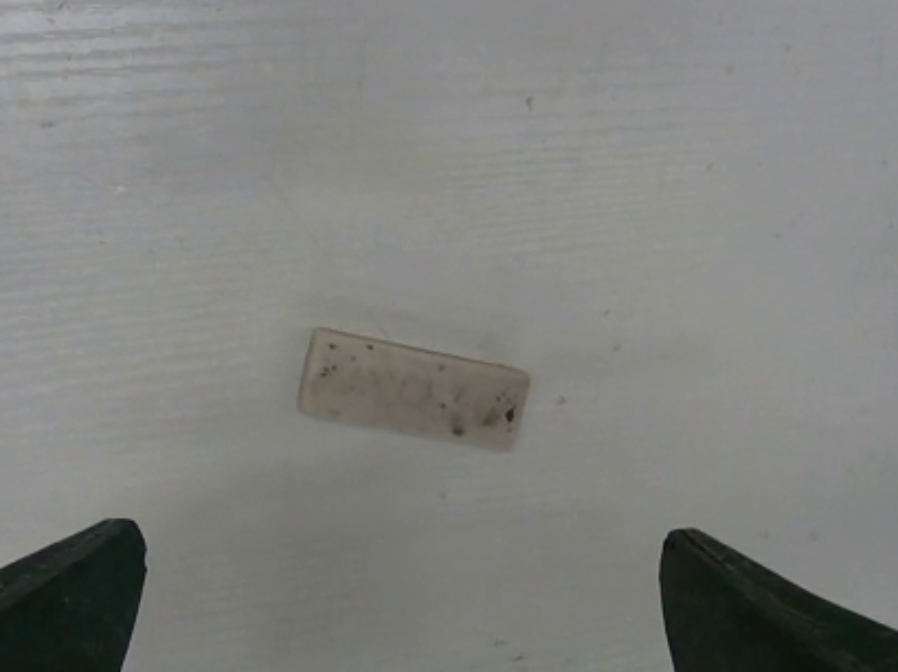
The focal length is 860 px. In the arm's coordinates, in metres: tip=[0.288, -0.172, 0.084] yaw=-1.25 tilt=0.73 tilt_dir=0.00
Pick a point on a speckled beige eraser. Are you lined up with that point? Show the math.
Speckled beige eraser: at (361, 381)
Spot straight below the gripper: (332, 461)
Offset right in the image ≈ 0.005 m
Offset up in the image ≈ 0.022 m
Image right, in the arm's axes = (cos(yaw), sin(yaw)) = (cos(-1.25), sin(-1.25)) = (0.315, -0.949)
Image up, in the arm's axes = (-sin(yaw), cos(yaw)) = (0.949, 0.315)
Move = offset right × image right + offset up × image up = 0.005 × (0.315, -0.949) + 0.022 × (0.949, 0.315) = (0.022, 0.002) m
Target = tip + move = (0.288, -0.172) + (0.022, 0.002) = (0.310, -0.170) m
Distance to move = √(0.022² + 0.002²) = 0.022 m
Lined up (within 0.02 m)? 0.022 ≥ 0.02, so no
